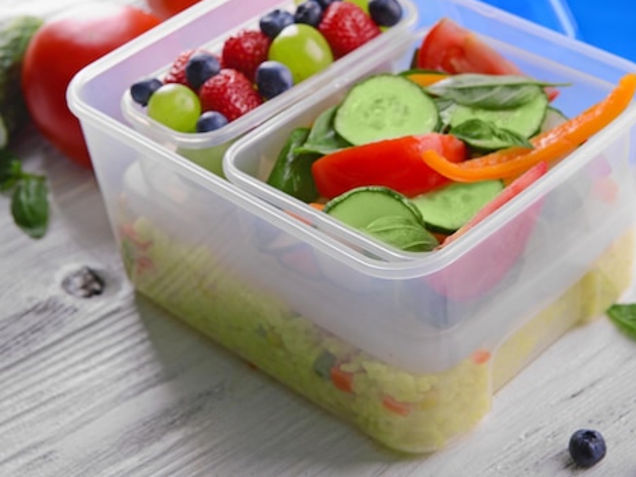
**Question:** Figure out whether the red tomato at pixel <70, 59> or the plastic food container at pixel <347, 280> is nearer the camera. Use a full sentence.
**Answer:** Looking at the plastic food container at pixel <347, 280> and the red tomato at pixel <70, 59>, the camera sits closer to the plastic food container.

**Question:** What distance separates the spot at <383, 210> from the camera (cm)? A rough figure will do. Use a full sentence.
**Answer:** The range from the camera to the spot at <383, 210> is 76 cm.

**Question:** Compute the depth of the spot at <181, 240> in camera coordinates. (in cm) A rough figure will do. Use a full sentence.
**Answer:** From the lens, the spot at <181, 240> is about 82 cm away.

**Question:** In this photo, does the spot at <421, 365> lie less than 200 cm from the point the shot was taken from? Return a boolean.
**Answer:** true

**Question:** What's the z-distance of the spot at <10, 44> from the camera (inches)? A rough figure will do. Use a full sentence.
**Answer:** The camera sees the spot at <10, 44> at a depth of 38 in.

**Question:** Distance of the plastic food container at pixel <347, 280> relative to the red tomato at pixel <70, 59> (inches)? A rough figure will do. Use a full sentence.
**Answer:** The Euclidean distance from the red tomato at pixel <70, 59> to the plastic food container at pixel <347, 280> measures 9 in.

